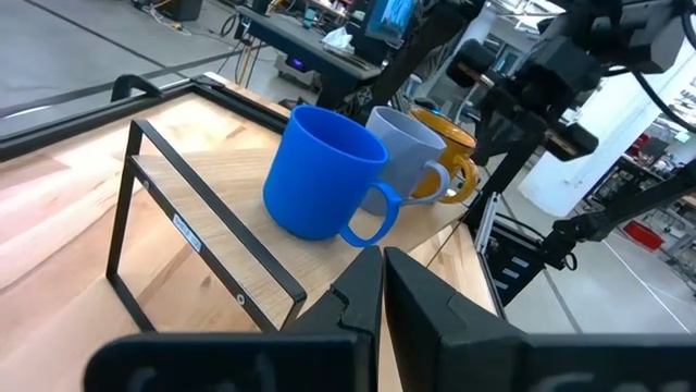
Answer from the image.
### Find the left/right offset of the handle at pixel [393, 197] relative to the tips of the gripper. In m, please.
0.021 right

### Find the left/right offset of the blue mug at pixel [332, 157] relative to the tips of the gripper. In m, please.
0.024 left

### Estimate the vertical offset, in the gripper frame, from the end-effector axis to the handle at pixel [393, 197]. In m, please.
0.034 down

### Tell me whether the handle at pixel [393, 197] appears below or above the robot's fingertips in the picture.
above

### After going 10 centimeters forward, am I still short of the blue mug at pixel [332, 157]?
yes

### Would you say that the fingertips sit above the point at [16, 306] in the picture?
yes

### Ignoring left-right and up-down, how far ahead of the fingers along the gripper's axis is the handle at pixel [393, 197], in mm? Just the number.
155

